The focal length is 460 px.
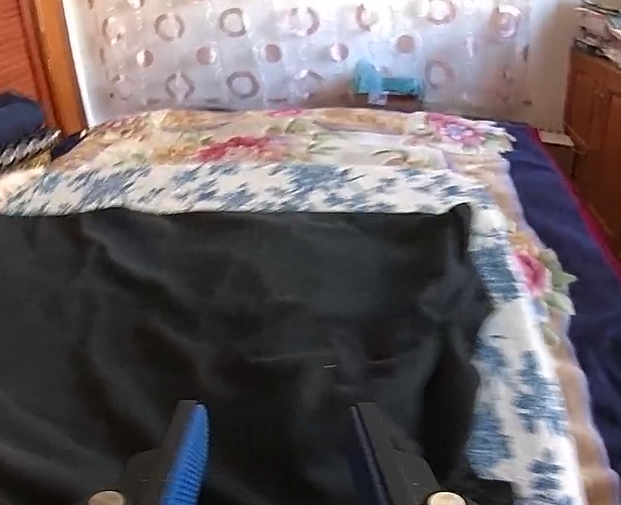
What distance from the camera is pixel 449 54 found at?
6.338ft

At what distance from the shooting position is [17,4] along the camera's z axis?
3.604 feet

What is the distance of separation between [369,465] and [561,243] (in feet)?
3.227

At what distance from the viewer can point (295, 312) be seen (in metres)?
0.263

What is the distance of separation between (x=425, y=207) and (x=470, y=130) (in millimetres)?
1261

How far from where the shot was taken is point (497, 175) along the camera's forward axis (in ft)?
4.009

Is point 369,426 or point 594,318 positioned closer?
point 369,426

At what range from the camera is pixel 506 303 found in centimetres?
29.5

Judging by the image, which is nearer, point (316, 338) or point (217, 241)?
point (316, 338)

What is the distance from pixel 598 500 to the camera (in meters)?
0.446

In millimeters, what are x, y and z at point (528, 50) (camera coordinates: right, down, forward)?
(1000, -932, 1867)

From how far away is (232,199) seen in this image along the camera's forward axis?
431 millimetres

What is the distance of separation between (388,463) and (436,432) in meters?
0.130

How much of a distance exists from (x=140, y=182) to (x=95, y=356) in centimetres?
26.5

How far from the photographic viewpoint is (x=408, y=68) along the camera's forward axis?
1.990 metres

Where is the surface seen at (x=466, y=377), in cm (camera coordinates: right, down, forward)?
(7.7, 6.0, 21.9)

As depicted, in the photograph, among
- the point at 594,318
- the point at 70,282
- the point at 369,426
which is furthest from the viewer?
the point at 594,318

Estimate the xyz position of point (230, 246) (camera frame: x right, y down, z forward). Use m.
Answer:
(-0.054, -0.005, 0.322)

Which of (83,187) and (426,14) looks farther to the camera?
(426,14)

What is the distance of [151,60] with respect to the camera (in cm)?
207.4

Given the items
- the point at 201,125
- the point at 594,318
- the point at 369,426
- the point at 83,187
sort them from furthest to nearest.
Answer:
the point at 201,125 > the point at 594,318 > the point at 83,187 > the point at 369,426

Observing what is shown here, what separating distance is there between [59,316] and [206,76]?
2.038 m

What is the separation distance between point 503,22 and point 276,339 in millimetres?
2100
